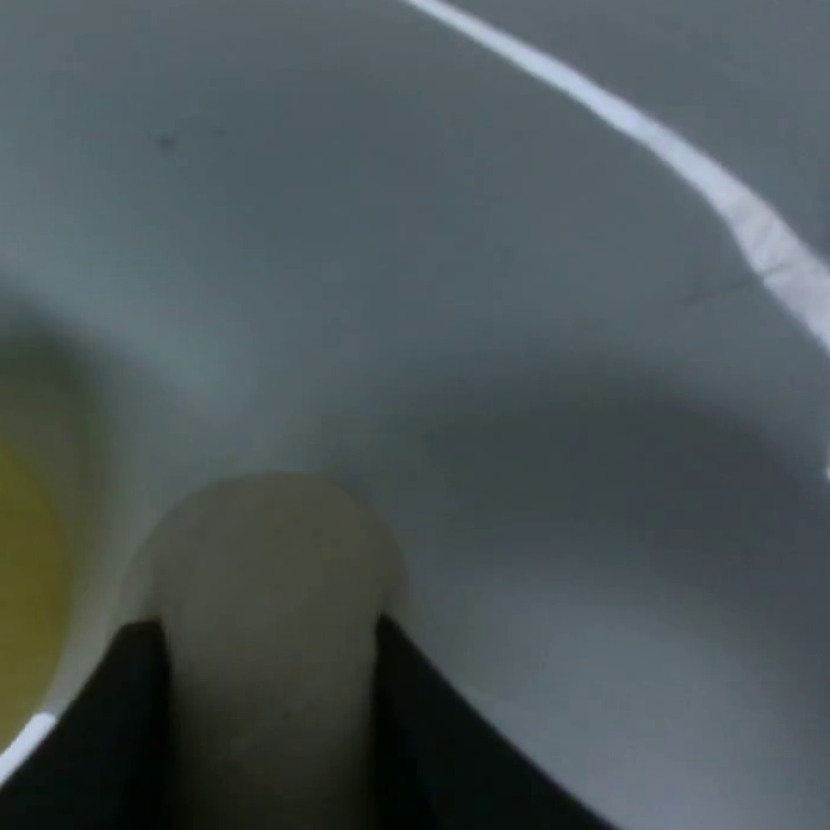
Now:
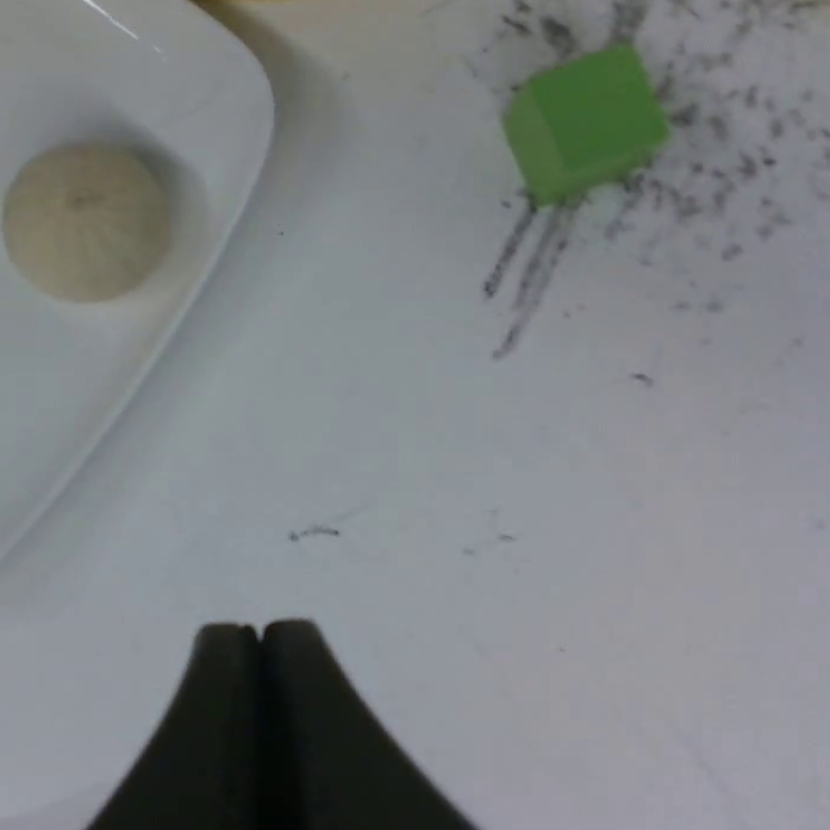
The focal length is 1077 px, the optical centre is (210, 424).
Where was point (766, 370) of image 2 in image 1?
out of view
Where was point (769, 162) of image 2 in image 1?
out of view
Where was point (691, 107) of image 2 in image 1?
out of view
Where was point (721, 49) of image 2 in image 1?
out of view
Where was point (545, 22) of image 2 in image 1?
out of view
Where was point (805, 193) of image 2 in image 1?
out of view
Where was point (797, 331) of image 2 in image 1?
out of view
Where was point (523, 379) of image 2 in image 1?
out of view
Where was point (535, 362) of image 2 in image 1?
out of view
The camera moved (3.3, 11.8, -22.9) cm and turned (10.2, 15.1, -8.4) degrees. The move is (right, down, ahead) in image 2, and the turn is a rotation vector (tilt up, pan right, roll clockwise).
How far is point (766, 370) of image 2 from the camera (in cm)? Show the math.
In image 1: out of view, so can't triangulate
Depth ≈ 36.4 cm
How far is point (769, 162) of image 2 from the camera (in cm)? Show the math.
In image 1: out of view, so can't triangulate
Depth ≈ 37.3 cm
